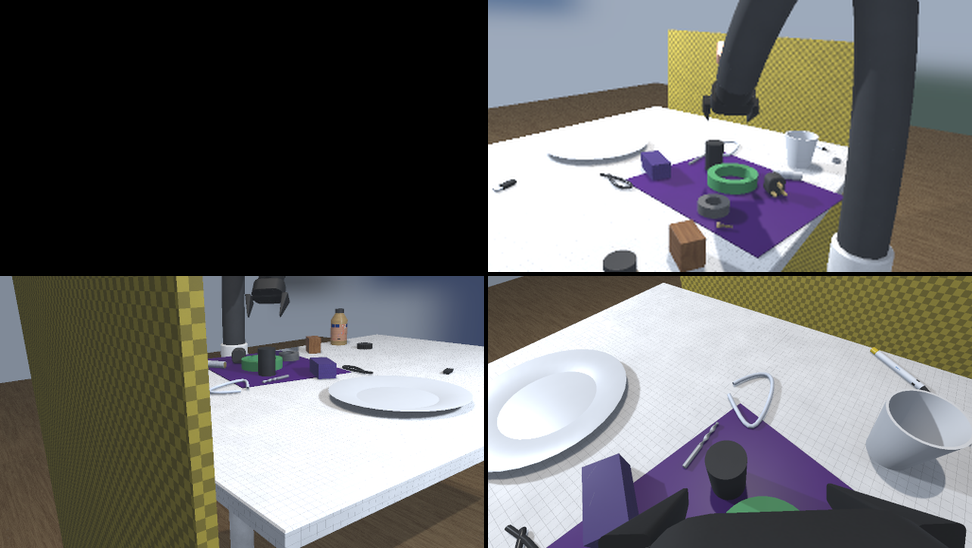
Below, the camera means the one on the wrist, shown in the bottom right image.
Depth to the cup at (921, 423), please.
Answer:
10.5 inches
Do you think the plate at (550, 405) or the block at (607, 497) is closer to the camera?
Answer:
the block
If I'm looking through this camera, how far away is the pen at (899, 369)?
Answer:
14.7 inches
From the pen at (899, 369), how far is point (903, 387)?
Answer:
1.4 inches
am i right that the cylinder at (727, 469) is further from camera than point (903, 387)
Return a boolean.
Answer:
false
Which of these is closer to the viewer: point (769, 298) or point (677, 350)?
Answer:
point (677, 350)
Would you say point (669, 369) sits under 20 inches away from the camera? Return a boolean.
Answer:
true
